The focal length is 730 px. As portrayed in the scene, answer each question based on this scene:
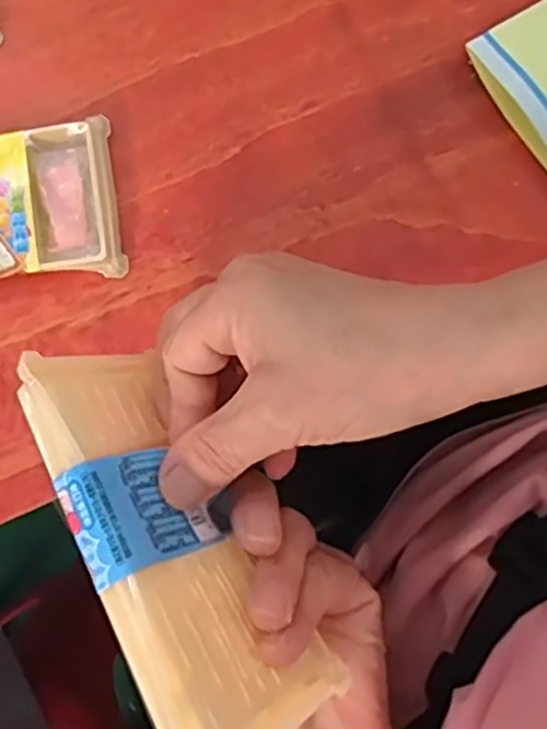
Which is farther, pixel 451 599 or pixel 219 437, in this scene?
pixel 451 599

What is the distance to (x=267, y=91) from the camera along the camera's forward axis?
34.3 cm

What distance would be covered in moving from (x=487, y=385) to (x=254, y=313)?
7.4cm

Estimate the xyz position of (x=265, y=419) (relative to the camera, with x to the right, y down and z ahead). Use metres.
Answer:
(-0.003, 0.016, 0.235)

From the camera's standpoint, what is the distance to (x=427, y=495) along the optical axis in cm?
37.1

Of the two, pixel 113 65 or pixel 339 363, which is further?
pixel 113 65

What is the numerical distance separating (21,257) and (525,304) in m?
0.21

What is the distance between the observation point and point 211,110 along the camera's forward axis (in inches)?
13.38

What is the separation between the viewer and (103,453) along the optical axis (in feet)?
0.81

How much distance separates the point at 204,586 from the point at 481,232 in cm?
19.8

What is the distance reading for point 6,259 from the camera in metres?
0.31

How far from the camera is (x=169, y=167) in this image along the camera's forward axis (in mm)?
336

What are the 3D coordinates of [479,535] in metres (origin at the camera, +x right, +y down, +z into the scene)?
(0.089, 0.073, 0.346)

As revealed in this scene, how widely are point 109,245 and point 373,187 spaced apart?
12.6cm

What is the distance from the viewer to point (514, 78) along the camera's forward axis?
1.103 ft

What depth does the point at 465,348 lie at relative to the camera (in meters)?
0.23

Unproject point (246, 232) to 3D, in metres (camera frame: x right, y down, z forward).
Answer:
(-0.013, -0.062, 0.335)

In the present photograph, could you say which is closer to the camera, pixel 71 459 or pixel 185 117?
pixel 71 459

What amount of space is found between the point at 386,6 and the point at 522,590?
273mm

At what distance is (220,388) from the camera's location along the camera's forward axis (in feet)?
0.89

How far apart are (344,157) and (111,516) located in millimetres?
200
